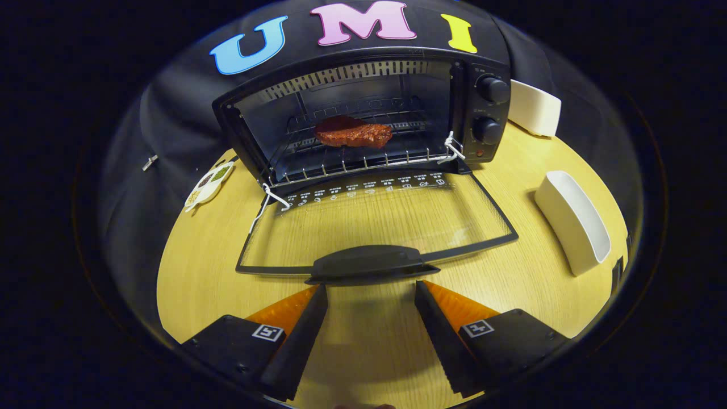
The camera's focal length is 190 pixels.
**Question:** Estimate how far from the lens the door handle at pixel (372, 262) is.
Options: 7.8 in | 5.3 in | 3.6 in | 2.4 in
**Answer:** 5.3 in

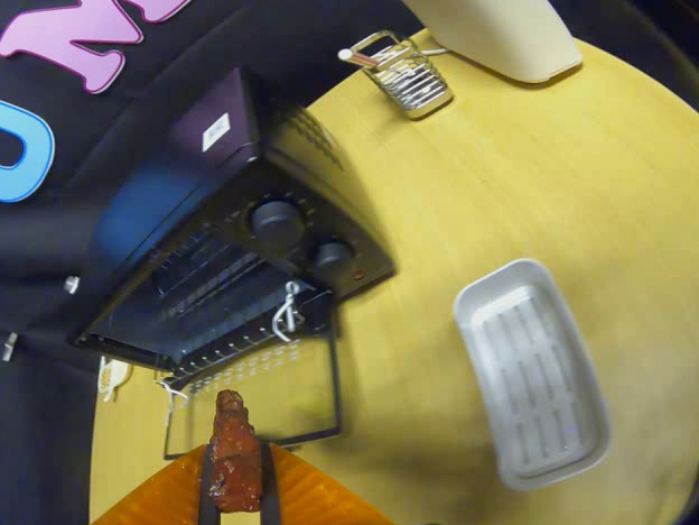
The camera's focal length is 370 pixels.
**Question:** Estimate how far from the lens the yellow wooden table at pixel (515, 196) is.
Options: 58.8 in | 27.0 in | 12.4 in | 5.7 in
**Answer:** 12.4 in

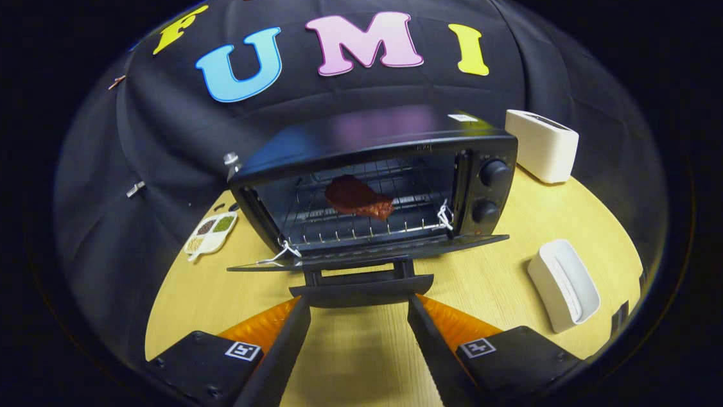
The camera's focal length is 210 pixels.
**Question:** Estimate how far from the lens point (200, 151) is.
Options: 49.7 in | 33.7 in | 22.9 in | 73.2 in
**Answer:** 22.9 in

